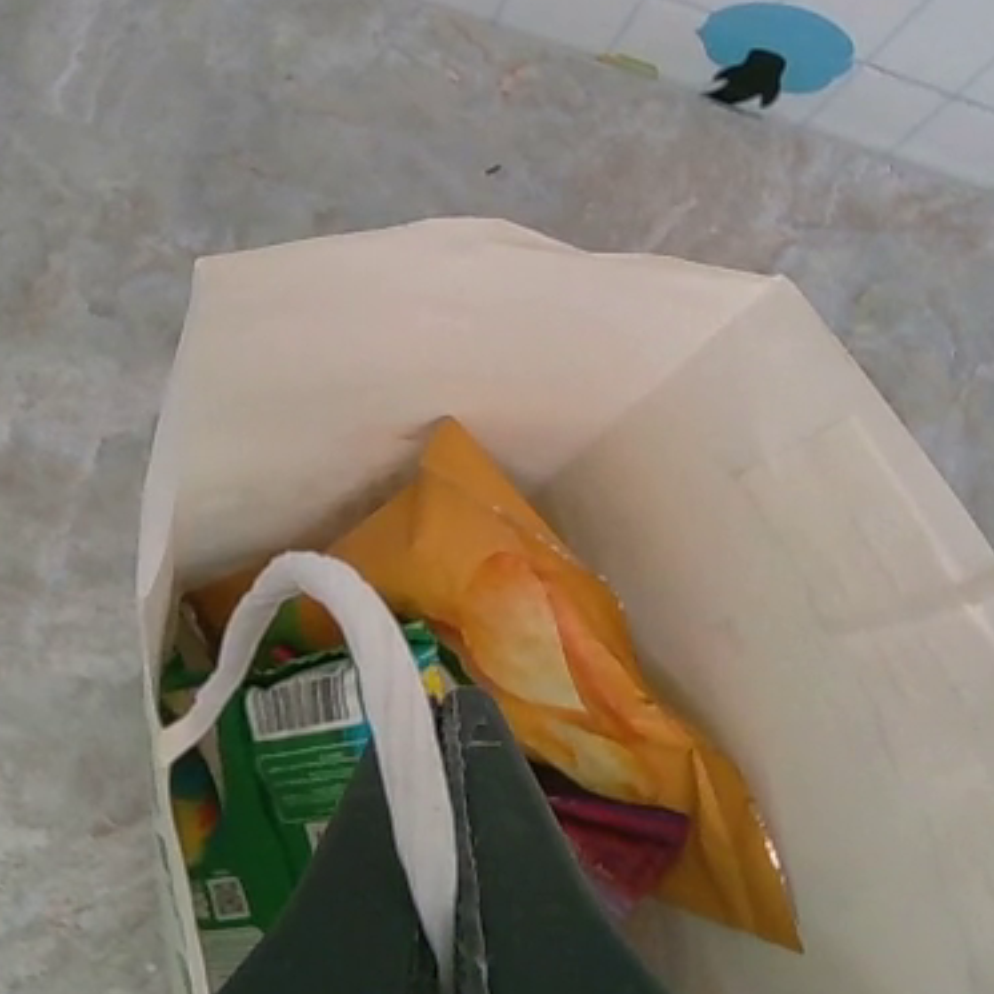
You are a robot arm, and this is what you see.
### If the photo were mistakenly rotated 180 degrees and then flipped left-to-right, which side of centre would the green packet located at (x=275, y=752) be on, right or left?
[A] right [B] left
[B]

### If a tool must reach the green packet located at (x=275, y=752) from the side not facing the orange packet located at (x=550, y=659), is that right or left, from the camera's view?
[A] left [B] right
[A]

